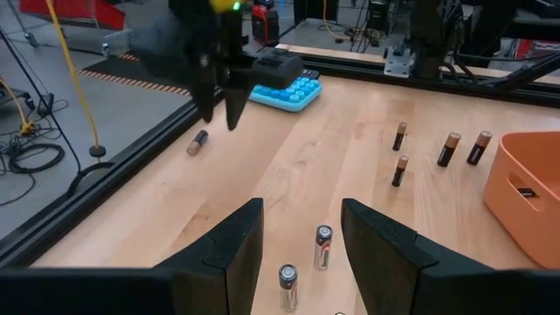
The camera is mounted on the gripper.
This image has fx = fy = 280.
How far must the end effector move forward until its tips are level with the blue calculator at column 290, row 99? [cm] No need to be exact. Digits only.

40

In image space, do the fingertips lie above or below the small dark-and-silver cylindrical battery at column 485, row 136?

below

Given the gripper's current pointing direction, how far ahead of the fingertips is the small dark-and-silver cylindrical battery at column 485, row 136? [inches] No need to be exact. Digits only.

10

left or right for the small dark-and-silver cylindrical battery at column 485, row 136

right

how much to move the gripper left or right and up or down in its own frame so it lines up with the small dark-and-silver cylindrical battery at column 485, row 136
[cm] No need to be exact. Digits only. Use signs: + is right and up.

26, -4

